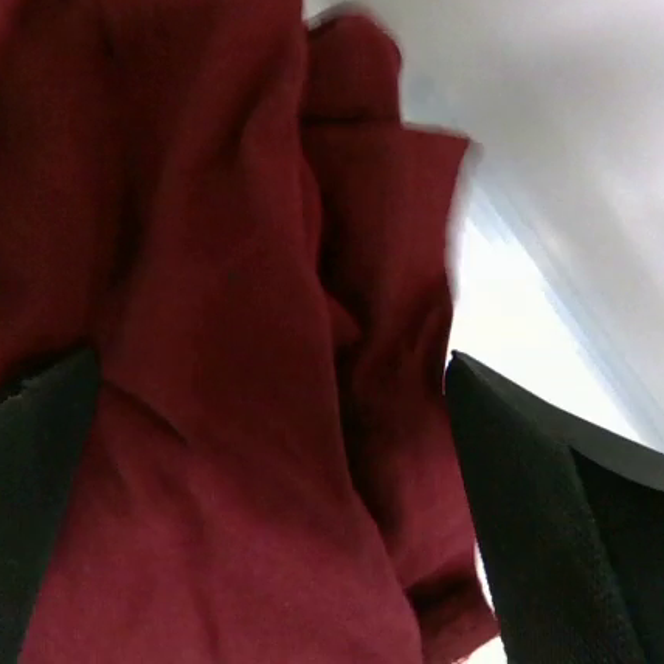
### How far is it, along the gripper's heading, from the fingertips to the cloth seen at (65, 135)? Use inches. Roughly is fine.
Around 1 inch.

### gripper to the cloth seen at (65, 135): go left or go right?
Left.

